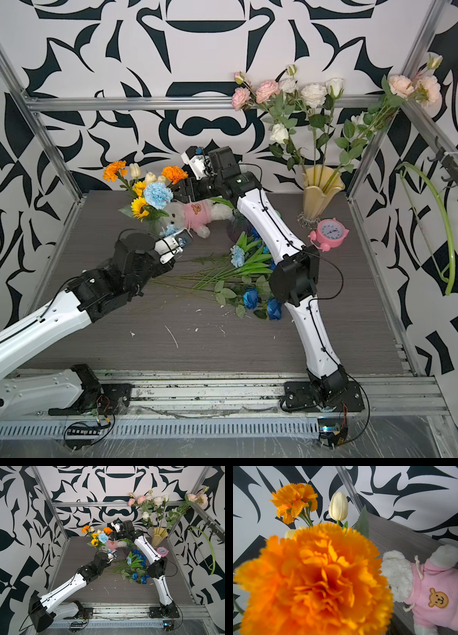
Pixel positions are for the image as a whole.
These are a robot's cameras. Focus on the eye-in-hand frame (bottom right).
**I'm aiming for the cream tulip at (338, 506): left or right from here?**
left

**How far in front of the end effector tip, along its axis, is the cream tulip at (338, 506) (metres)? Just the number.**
0.124

